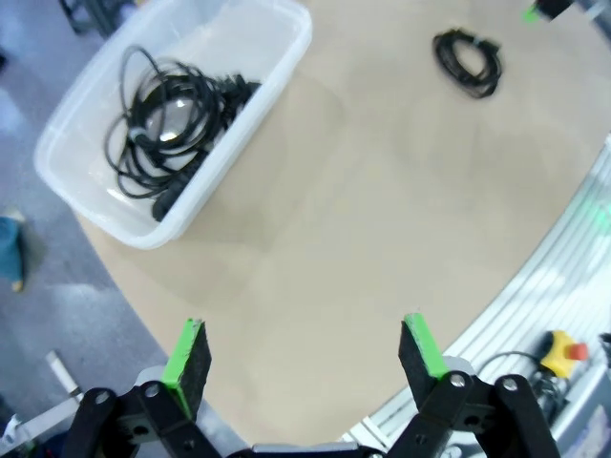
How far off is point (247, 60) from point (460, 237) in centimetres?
39.1

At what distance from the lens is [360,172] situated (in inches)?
17.74

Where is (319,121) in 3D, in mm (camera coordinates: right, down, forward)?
(21, -157, 456)

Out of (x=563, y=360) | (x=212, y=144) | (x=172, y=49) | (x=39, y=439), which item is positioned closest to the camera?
(x=212, y=144)

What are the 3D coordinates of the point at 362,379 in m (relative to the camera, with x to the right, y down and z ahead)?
(0.076, 0.186, 0.419)

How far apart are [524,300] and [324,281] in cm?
46.0

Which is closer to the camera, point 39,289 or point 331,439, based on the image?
point 331,439

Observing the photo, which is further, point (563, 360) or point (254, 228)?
point (563, 360)

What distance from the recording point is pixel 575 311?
0.60 metres

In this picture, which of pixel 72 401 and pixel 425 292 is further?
pixel 72 401

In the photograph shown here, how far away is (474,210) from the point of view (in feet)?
1.50

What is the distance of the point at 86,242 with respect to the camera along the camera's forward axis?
1.28 meters

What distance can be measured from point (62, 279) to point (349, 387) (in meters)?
1.39

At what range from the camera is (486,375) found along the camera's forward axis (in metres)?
0.57

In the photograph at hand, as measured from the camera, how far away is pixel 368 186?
44.9cm

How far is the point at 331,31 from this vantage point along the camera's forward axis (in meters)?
0.48

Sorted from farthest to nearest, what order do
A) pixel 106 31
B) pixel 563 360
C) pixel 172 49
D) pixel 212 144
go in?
pixel 106 31
pixel 563 360
pixel 172 49
pixel 212 144

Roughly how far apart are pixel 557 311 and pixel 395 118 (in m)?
0.55

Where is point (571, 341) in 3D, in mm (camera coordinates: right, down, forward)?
(550, 216, 536)

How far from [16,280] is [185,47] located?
4.795 feet

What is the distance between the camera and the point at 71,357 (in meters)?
1.21

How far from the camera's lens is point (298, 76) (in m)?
0.46

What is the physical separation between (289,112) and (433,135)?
0.689ft
